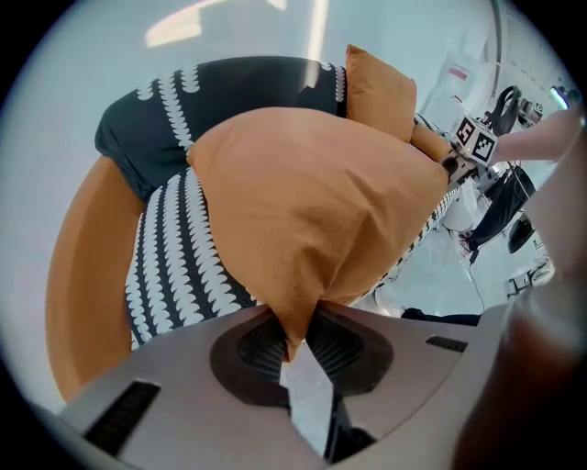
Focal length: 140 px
Operator: Camera distance of pixel [415, 276] in centimetres? Return JSON.
Robot: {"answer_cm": 59.5}
Operator: Which is at less depth: pixel [187, 198] or pixel [219, 274]? Return JSON.
Robot: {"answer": "pixel [219, 274]"}
Operator: Looking at this photo, what's the depth of pixel [174, 161] in centimetres? Return JSON.
Robot: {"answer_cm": 31.4}
Operator: Distance of pixel [374, 300] from the lens in centimetres? Return JSON.
Robot: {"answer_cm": 54.9}
